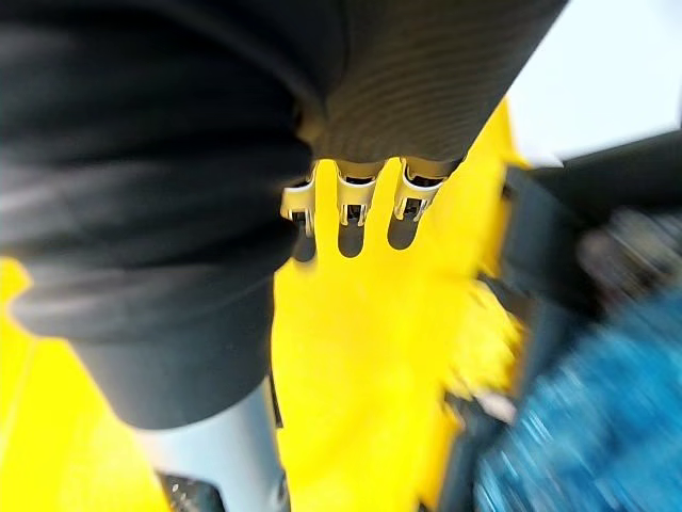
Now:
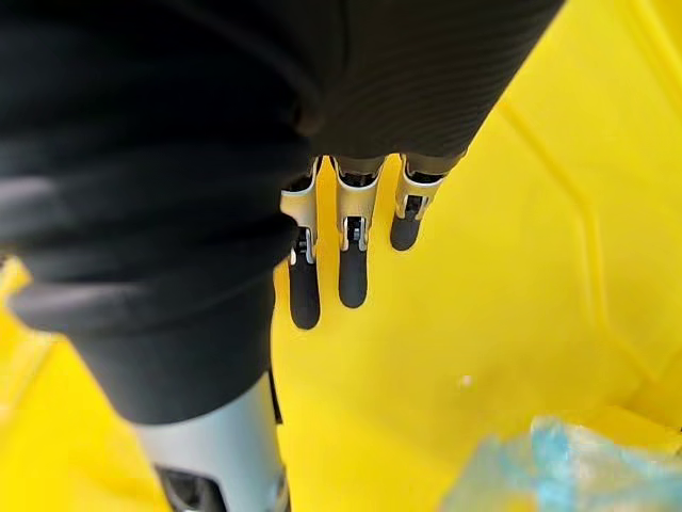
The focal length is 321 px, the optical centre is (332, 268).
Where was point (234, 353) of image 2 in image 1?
on the gripper
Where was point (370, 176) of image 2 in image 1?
on the gripper
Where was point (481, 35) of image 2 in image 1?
on the gripper
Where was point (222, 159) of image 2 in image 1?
on the gripper
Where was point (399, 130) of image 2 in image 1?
on the gripper
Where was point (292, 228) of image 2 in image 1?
on the gripper
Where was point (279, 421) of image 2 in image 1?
on the gripper
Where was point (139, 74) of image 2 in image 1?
on the gripper
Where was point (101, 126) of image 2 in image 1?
on the gripper
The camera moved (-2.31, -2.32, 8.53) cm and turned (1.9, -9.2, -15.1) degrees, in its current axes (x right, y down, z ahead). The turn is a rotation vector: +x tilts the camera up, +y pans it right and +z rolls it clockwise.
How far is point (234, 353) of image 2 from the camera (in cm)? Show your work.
Match in image 1: it moves with the camera, so can't triangulate
Depth by eye ~ 6.1 cm
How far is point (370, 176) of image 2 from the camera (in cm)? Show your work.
Match in image 1: it moves with the camera, so can't triangulate
Depth by eye ~ 11.8 cm
